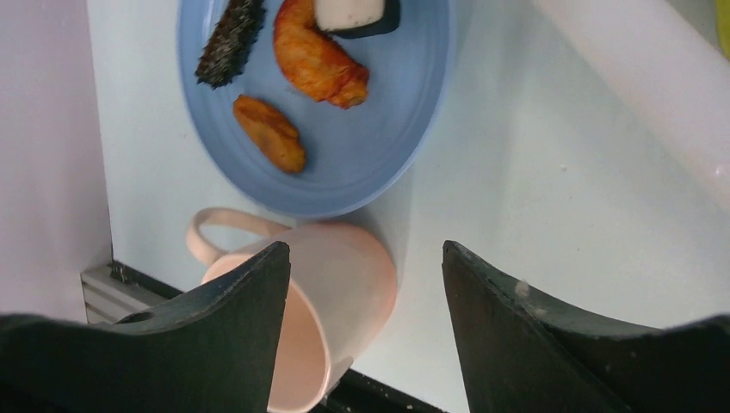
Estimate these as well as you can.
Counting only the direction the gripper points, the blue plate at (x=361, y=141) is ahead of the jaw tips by 9.7cm.
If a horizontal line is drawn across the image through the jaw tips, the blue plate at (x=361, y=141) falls above it.
